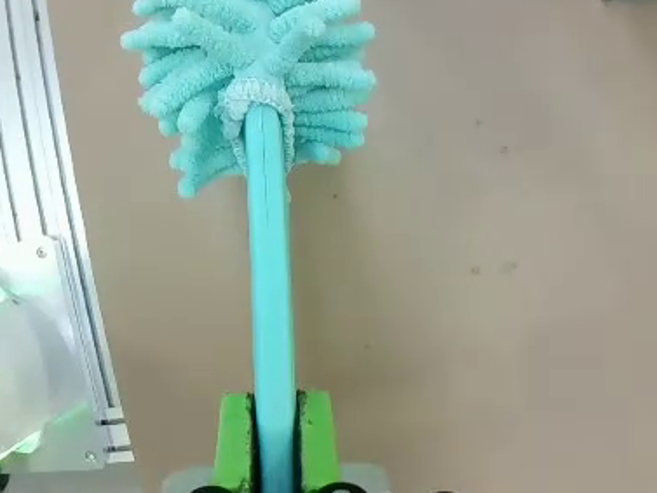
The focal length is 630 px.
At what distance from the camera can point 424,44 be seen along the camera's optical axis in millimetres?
409

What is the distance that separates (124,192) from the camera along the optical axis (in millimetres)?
427

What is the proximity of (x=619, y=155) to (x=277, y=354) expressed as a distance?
360 millimetres

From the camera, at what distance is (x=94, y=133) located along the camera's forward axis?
1.387 ft

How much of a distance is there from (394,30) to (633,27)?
7.00 inches

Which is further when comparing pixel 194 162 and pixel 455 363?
pixel 455 363

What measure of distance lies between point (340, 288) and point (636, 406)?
24.8 cm

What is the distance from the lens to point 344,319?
434 mm

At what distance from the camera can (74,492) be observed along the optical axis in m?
0.619

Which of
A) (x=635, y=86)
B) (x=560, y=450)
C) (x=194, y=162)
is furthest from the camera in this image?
(x=560, y=450)

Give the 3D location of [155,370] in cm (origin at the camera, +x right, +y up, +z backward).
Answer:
(-12.5, -9.1, -44.2)

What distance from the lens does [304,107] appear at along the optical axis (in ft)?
0.565

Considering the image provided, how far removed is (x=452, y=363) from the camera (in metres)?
0.435

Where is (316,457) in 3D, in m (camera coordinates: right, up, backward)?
(-0.002, -0.043, -0.123)

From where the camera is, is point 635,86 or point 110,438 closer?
point 635,86

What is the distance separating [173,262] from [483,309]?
220 millimetres

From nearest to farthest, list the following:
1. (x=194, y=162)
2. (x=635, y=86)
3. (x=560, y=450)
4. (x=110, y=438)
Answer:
(x=194, y=162)
(x=635, y=86)
(x=560, y=450)
(x=110, y=438)

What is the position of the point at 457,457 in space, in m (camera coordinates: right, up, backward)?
(0.098, -0.155, -0.443)

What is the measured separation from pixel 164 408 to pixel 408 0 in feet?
1.116

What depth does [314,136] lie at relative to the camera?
0.182 metres

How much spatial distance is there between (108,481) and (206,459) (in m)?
0.231

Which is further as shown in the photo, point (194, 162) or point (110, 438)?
point (110, 438)

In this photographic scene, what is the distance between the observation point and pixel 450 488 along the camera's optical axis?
44.7cm
